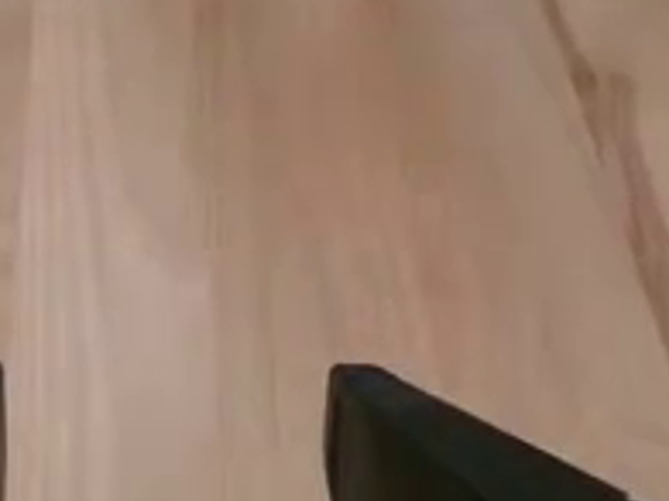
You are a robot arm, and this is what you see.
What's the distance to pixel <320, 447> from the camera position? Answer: 0.233m
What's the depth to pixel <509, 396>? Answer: 0.243m
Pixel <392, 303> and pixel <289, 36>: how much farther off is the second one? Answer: 0.052m
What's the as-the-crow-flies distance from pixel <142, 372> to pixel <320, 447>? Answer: 0.041m
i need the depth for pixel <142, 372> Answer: 0.241m
